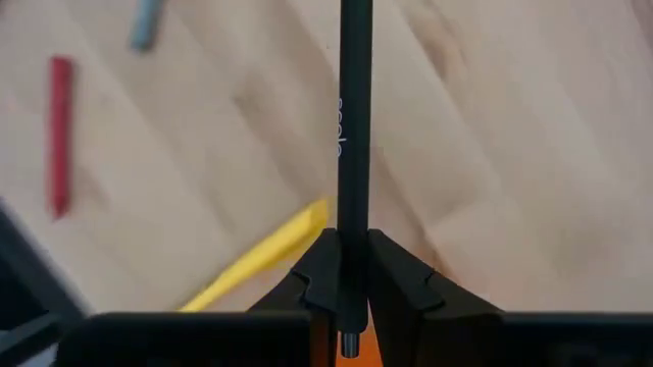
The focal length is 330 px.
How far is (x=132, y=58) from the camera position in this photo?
0.170 meters

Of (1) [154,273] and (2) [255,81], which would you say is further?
(1) [154,273]

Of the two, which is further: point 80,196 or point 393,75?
point 80,196

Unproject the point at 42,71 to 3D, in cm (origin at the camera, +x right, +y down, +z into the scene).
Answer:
(-15.0, -6.1, 17.5)

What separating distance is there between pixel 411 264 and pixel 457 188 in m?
0.100

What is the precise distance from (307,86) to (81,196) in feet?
0.461

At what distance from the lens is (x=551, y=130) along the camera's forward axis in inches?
6.26

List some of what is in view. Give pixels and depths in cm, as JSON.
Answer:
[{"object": "red crayon", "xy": [59, 133], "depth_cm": 17.8}, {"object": "black pen", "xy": [355, 121], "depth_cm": 9.1}]

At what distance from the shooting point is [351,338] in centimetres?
9.5

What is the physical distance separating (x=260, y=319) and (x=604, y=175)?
19.1 centimetres

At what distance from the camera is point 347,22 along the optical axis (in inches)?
3.58

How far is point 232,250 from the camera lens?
0.596 feet

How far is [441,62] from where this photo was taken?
15.8 cm

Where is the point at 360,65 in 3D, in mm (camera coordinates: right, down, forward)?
(10, -33, 91)

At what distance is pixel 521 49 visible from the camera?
0.506 ft

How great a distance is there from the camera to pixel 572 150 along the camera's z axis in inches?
6.29
